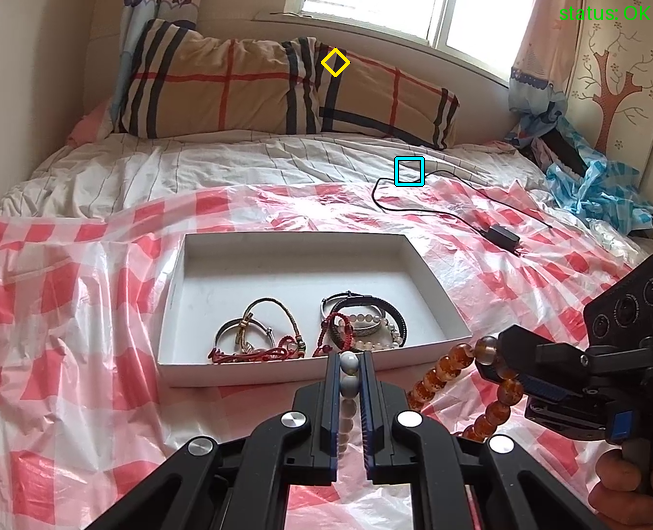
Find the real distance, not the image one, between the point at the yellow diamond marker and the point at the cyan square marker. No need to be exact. 48 centimetres
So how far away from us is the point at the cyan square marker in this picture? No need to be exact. 74 centimetres
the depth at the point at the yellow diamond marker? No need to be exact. 84 centimetres
